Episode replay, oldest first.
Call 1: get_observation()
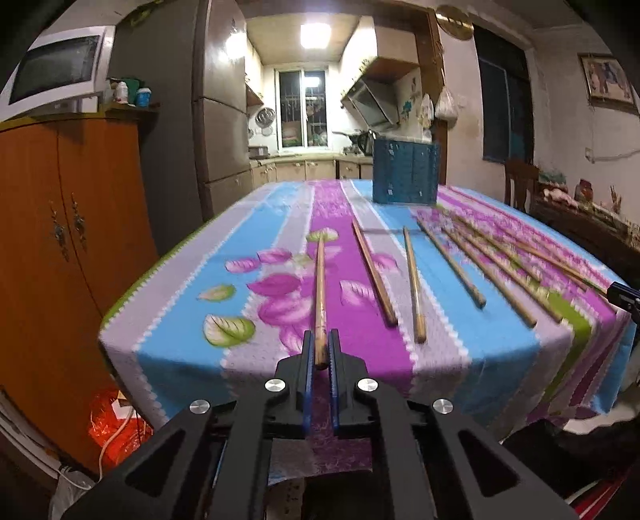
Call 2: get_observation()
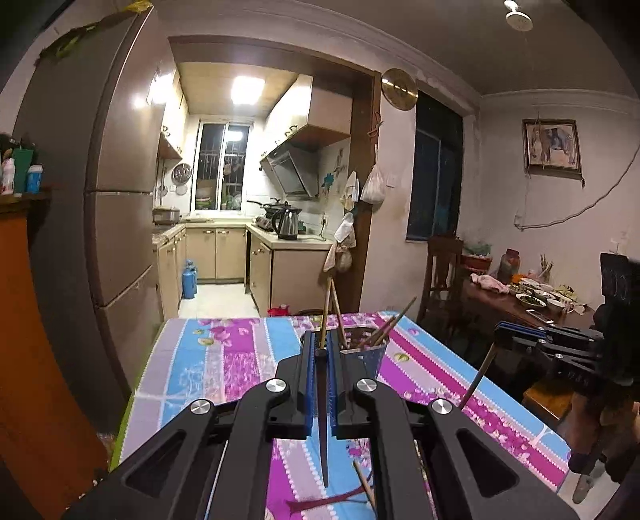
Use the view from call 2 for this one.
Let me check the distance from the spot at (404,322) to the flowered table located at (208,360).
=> 60.8cm
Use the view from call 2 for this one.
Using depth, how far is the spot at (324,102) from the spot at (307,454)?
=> 197.3cm
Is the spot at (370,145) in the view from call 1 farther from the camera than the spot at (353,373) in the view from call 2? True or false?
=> true
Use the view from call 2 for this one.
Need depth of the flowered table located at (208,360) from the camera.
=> 48.5cm
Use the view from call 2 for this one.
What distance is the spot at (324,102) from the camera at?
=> 152.5cm
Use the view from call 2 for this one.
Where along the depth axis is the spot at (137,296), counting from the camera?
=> 81.1cm
